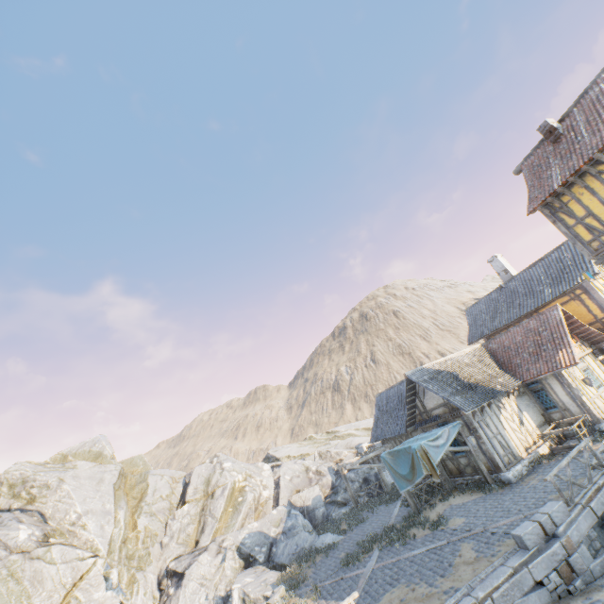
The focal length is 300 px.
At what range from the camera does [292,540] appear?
17844mm

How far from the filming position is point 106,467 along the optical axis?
2325cm

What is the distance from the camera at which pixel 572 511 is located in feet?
31.1

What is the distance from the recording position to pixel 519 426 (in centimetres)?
1623

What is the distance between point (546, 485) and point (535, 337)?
344 inches

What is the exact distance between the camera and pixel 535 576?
8125mm

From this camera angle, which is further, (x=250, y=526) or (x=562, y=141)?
(x=250, y=526)

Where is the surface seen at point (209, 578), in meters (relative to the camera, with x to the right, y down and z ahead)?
(-5.19, 15.64, 17.05)

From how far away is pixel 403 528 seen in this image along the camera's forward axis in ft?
46.2

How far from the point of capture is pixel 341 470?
21906 mm

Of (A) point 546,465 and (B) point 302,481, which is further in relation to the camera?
(B) point 302,481

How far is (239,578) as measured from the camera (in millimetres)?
15133

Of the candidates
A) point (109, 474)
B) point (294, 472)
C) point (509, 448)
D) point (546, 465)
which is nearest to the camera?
point (546, 465)

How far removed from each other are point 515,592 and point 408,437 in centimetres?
1251

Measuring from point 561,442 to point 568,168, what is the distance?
13.8 meters

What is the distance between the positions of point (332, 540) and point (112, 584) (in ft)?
40.4

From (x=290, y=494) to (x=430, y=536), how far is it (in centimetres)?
1417

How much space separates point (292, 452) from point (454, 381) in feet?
83.8

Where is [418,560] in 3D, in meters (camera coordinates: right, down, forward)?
(4.28, 9.47, 11.08)

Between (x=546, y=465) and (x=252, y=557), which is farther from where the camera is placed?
(x=252, y=557)

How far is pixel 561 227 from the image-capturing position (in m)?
13.1

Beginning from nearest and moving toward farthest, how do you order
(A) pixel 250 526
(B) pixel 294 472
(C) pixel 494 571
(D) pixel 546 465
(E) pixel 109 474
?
(C) pixel 494 571, (D) pixel 546 465, (A) pixel 250 526, (E) pixel 109 474, (B) pixel 294 472

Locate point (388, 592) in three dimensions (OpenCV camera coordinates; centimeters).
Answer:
(285, 958, 997)
